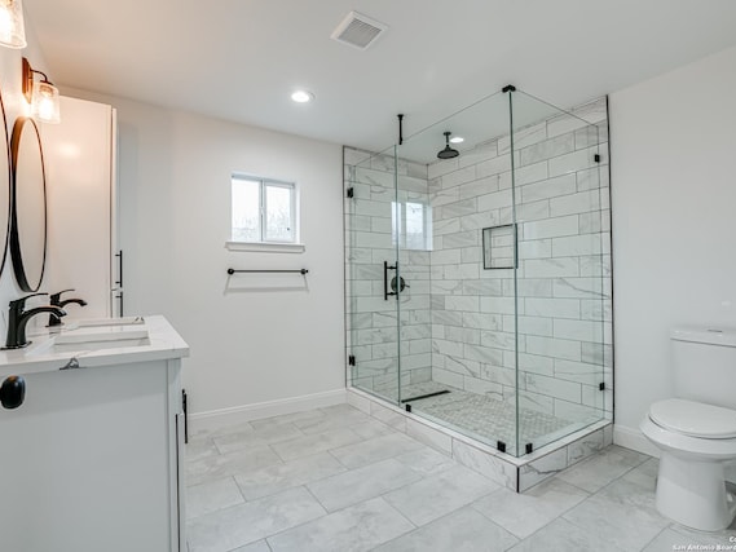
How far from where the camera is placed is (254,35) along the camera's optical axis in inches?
76.9

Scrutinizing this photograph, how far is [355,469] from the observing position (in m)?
2.23

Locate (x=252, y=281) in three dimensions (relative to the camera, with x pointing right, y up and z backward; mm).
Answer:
(-930, -41, -3070)

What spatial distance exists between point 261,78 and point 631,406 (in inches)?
125

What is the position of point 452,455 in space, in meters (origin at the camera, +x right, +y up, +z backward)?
(0.52, -1.11, -2.35)

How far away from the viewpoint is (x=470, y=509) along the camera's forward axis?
5.98ft

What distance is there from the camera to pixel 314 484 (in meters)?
2.07

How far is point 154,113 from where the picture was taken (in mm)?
2705

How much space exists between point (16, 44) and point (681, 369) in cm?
325

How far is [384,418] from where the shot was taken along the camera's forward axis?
2962 mm

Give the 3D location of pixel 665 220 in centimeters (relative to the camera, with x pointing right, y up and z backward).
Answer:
(182, 34, -231)

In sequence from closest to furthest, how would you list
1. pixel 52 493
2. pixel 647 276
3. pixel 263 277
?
pixel 52 493 < pixel 647 276 < pixel 263 277

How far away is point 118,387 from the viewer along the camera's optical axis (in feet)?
3.78

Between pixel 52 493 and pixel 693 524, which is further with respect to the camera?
pixel 693 524

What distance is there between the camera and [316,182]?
3.39m

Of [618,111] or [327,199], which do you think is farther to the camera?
[327,199]

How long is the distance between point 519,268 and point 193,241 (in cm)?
234

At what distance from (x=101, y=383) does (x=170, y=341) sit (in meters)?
0.27

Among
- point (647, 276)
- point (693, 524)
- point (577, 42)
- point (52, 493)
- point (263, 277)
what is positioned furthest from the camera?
point (263, 277)

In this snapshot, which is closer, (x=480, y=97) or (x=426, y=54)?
(x=426, y=54)

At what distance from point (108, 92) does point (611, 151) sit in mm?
3390

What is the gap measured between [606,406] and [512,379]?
671mm

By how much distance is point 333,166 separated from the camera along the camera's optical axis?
348 centimetres
